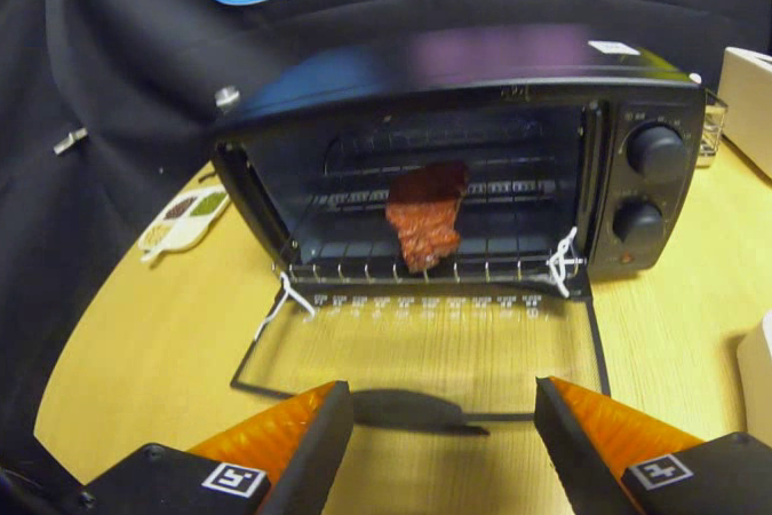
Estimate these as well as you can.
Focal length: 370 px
Starting from the middle of the photo, should the arm slide left or right to touch the small divided dish at (184,221)?
left
To hide the part of the small divided dish at (184,221), which half of the photo should you cover, the right or left?
left
